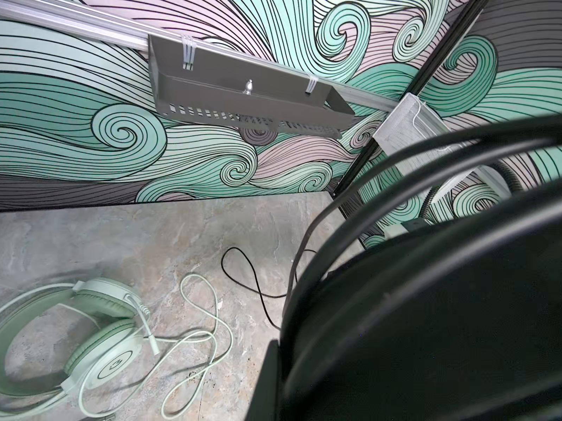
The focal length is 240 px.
Could you tell me how far apart pixel (493, 145) and pixel (481, 118) really are? Answer: approx. 0.767 m
Compare pixel (377, 206) with pixel (228, 310): which one is closer to the camera? Answer: pixel (377, 206)
If you measured from the camera, would pixel (493, 145) or pixel (11, 384) be closer? Answer: pixel (493, 145)
